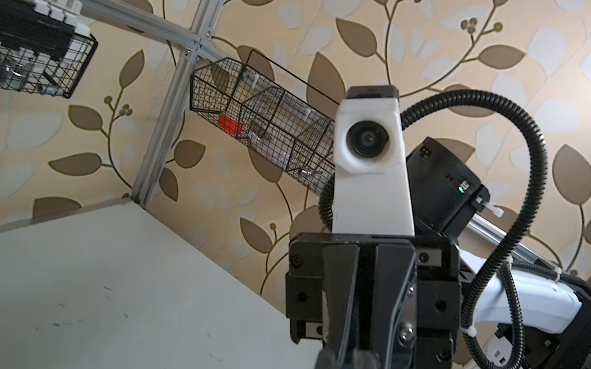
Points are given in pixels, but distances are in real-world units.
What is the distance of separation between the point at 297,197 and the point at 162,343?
15.15 inches

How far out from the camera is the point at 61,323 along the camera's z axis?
0.56 m

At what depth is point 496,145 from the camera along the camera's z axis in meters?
0.61

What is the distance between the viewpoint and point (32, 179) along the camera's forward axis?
70.4 cm

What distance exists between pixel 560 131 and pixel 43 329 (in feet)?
3.07

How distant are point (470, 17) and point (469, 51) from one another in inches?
2.39

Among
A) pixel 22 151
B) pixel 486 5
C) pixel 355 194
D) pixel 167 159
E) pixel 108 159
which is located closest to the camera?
pixel 355 194

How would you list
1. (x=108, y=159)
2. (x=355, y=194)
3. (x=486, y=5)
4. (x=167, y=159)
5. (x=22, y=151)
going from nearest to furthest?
(x=355, y=194), (x=486, y=5), (x=22, y=151), (x=108, y=159), (x=167, y=159)

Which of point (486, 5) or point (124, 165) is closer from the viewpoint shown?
point (486, 5)

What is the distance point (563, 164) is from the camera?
56.9 centimetres

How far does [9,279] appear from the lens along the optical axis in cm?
59.6

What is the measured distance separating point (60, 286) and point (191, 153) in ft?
1.30

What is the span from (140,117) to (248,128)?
294mm

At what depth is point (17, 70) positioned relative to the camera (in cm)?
42.0

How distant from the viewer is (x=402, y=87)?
0.68 m

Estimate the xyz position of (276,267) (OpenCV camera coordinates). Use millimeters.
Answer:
(-41, 201, 856)

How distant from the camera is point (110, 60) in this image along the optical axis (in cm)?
70.5

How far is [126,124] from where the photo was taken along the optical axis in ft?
2.69

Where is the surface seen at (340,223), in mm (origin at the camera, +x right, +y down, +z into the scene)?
(29, 23, 199)

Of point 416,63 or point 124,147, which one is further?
point 124,147

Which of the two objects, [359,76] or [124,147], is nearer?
[359,76]

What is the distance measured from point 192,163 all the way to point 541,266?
2.652ft

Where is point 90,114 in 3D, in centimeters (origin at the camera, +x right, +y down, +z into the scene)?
(-40.3, -13.2, 73.1)
